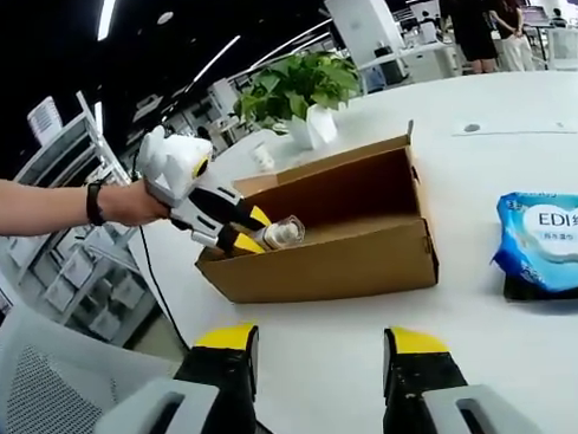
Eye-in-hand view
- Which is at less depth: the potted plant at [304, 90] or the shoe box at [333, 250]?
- the shoe box
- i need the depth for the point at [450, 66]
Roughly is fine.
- about 232 centimeters
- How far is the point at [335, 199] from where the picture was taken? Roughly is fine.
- about 37 centimeters
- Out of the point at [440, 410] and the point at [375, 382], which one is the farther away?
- the point at [375, 382]
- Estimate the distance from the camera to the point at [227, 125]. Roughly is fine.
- about 519 centimeters
